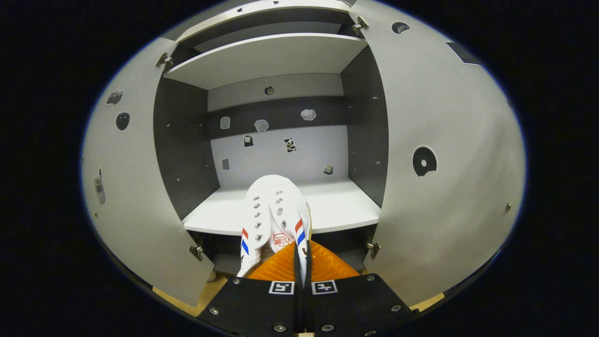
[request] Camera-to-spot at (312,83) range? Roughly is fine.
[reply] 44 centimetres
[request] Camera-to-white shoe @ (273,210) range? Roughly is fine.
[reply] 18 centimetres
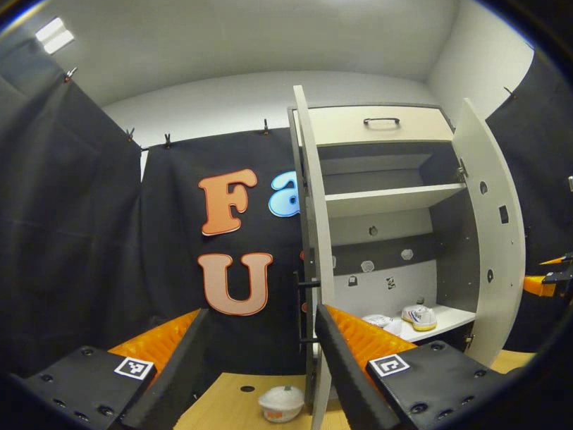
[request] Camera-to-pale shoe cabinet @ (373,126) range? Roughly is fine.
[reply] 58 centimetres
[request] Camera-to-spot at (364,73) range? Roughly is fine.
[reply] 198 centimetres
